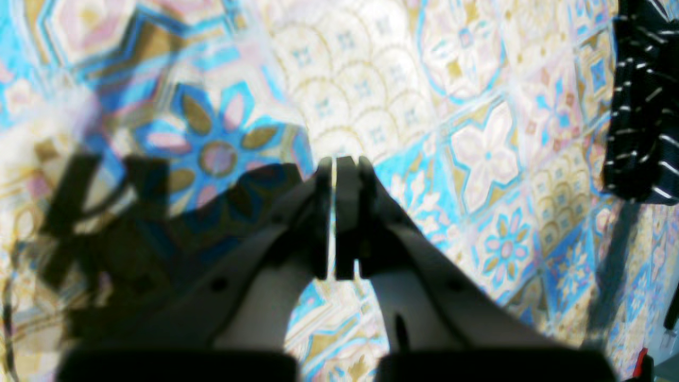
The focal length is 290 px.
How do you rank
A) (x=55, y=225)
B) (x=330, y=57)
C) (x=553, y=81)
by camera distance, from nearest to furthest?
(x=55, y=225)
(x=330, y=57)
(x=553, y=81)

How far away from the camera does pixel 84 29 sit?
4.39 inches

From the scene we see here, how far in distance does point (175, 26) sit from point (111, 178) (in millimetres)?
71

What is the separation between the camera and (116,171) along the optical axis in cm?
12.1

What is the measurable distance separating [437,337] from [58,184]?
14.8cm

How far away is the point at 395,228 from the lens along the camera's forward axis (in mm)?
82

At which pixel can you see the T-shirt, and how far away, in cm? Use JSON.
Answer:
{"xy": [641, 105], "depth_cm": 31.3}

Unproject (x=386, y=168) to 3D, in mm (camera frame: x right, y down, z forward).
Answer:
(26, -16, 183)

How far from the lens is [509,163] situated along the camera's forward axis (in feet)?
0.782

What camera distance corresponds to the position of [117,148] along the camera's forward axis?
0.395ft

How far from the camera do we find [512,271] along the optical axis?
261 millimetres

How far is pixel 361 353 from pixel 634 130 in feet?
1.224

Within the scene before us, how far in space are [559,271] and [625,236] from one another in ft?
0.509

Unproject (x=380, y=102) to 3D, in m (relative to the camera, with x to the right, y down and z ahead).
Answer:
(0.021, -0.056, 0.175)

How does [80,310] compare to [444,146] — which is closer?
[80,310]

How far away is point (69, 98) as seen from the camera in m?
0.112

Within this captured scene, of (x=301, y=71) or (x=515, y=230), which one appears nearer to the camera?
(x=301, y=71)

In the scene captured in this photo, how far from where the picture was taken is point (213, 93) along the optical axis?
0.134 m
